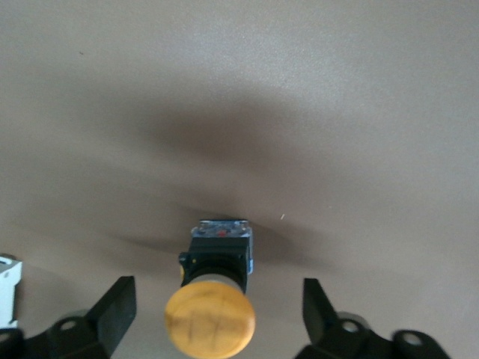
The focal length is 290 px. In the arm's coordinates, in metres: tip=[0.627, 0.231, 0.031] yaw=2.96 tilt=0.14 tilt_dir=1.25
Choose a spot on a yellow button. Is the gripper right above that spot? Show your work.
Yellow button: pixel (210, 324)
Spot straight below the gripper: (222, 285)
Gap right in the picture: about -0.001 m
Gap up in the picture: about 0.011 m, after correcting for the viewing angle (in raw pixels, the point is below the landing spot)
Picture right, in the arm's axes = (cos(yaw), sin(yaw)) = (cos(2.96), sin(2.96)) = (-0.984, 0.181)
Picture up, in the arm's axes = (-sin(yaw), cos(yaw)) = (-0.181, -0.984)
Move = gap right * picture right + gap up * picture up = -0.001 * (-0.984, 0.181) + 0.011 * (-0.181, -0.984) = (-0.001, -0.011) m
Goal = tip + move = (0.627, 0.231) + (-0.001, -0.011) = (0.626, 0.220) m
Length of the move = sqrt((-0.001)^2 + (-0.011)^2) = 0.011 m
Lined up (within 0.02 m)? 0.011 < 0.02, so yes
